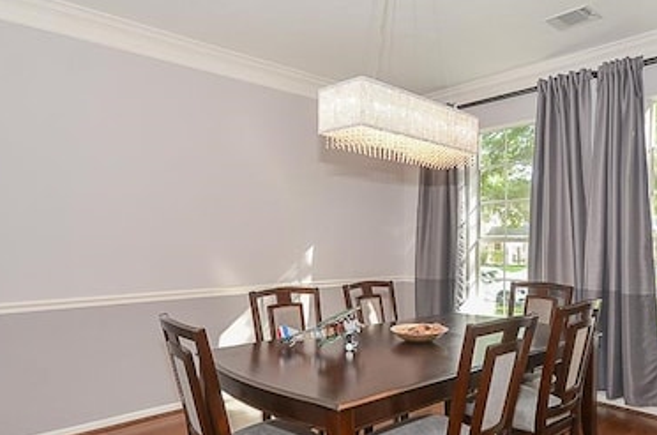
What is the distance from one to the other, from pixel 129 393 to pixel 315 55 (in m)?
2.83

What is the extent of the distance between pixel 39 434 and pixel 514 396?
2922mm

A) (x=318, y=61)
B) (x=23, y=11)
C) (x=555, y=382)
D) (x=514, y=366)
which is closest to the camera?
(x=514, y=366)

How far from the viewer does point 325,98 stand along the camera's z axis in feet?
8.49

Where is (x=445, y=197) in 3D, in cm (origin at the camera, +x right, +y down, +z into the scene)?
(116, -19, 483)

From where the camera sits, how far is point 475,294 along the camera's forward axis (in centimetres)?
471

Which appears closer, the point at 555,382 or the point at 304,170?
the point at 555,382

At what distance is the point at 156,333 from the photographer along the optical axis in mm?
3754

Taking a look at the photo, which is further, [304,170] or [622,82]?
[304,170]

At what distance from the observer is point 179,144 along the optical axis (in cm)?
392

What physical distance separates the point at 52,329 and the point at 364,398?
8.20ft

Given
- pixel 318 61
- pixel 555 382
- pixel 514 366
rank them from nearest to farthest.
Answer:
pixel 514 366
pixel 555 382
pixel 318 61

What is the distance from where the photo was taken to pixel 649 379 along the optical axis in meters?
3.21

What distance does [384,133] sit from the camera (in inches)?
99.7

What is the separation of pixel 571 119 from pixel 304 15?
83.4 inches

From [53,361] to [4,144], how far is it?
135 centimetres

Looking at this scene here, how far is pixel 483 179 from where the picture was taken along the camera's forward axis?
4.75m

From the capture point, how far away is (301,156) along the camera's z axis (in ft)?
15.0

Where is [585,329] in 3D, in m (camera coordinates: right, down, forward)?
(1.24, 0.54, 2.27)

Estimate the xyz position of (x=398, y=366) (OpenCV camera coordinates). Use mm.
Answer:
(301, 630, 2075)

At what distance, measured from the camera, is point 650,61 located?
3402 mm

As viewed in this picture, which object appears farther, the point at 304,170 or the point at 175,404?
the point at 304,170

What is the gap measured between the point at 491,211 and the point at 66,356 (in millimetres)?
3563
